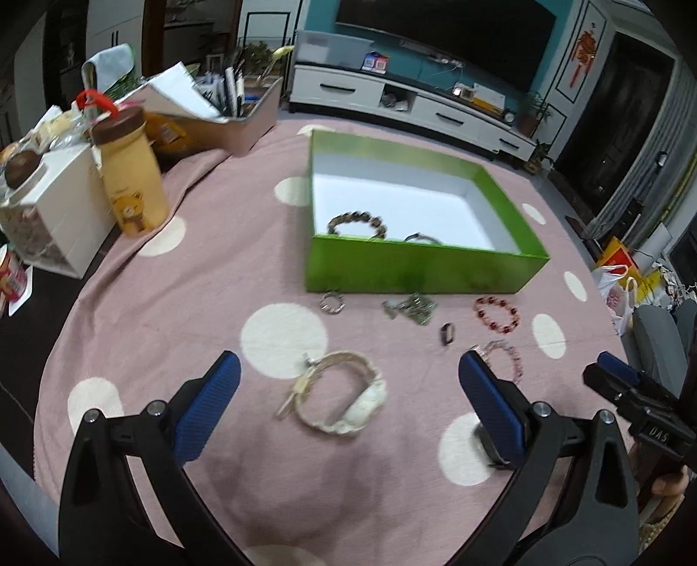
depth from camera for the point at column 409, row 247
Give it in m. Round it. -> Its depth is about 0.21 metres.
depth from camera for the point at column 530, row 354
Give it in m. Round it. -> Its depth is about 0.25 metres.
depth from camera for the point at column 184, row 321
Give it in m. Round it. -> Its depth is about 0.20 metres.
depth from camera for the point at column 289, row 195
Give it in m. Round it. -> Its depth is about 0.33 metres.
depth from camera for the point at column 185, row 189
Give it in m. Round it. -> Its depth is about 0.28 metres.
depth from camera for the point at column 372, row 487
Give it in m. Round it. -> Its depth is about 0.15 metres.
